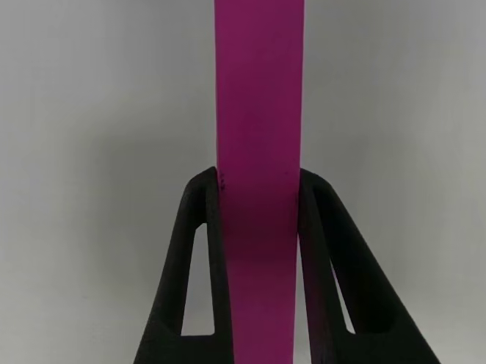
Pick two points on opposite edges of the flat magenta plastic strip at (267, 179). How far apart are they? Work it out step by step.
Physical size ~ 2.0 cm
Opposite edges: (218, 179), (299, 179)
Size in the image = 299 - 218 = 81 px
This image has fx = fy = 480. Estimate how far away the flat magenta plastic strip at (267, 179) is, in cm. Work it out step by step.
Depth = focal length * physical size / size in the image = 480 * 2.0 / 81 = 11.9 cm
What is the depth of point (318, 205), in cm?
11.9
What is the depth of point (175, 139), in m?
0.157
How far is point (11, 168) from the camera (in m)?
0.160
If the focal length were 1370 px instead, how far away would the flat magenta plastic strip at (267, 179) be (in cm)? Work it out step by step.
Depth = focal length * physical size / size in the image = 1370 * 2.0 / 81 = 33.8 cm
